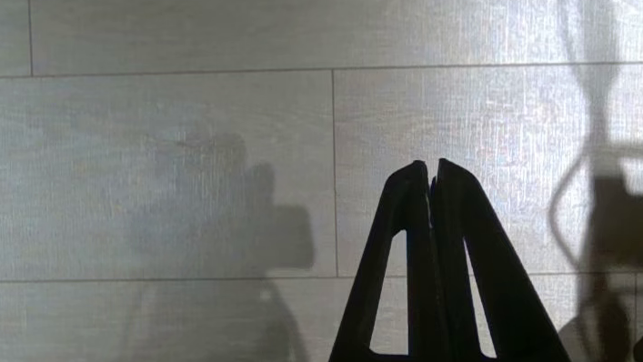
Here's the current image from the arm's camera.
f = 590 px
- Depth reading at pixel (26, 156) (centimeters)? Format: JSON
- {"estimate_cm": 59.8}
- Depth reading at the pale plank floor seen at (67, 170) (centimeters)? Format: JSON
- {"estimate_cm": 59.3}
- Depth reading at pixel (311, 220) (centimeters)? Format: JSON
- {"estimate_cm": 56.4}
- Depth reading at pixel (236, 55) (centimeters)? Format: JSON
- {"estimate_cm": 56.9}
